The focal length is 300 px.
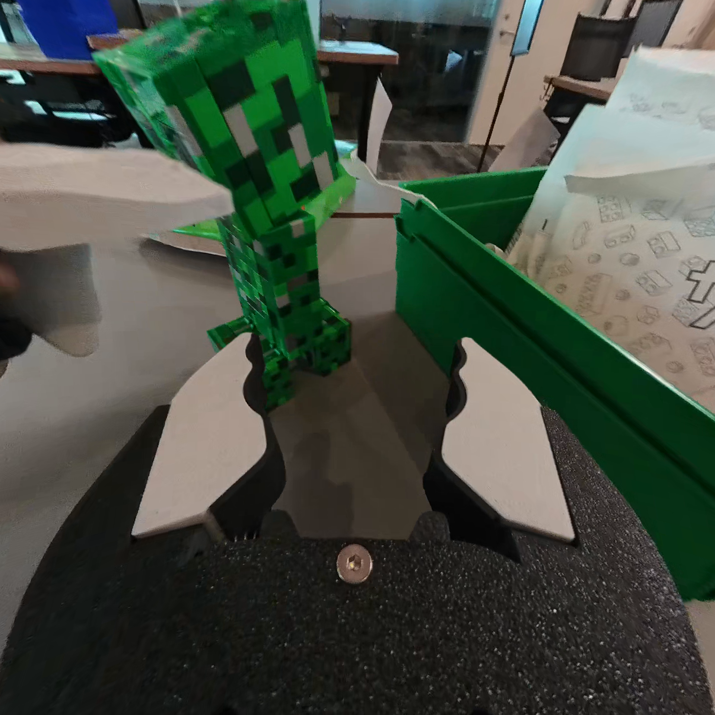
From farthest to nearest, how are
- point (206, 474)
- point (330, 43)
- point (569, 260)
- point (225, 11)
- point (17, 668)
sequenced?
point (330, 43) → point (569, 260) → point (225, 11) → point (206, 474) → point (17, 668)

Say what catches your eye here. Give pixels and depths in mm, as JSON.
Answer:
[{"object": "green bin", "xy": [542, 340], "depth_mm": 165}]

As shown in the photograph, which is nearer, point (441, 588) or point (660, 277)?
point (441, 588)

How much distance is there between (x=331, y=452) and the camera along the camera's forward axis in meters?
0.226

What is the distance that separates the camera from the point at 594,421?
150 mm

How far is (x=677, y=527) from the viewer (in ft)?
0.427

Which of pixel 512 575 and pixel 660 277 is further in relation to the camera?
pixel 660 277

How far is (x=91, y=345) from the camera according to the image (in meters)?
0.100

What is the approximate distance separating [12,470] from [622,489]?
0.374 meters

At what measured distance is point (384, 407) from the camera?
0.836 feet

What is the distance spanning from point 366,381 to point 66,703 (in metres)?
0.240

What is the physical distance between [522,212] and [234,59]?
1.017ft

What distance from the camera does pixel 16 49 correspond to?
4.573 feet

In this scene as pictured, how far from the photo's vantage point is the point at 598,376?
0.466 feet

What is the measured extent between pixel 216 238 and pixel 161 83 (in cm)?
28.2

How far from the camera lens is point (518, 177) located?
0.291 m

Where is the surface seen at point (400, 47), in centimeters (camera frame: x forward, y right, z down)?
(285.2, 40.5, -295.1)

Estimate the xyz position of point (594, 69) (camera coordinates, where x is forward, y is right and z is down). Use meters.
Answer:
(2.207, 1.741, -2.119)
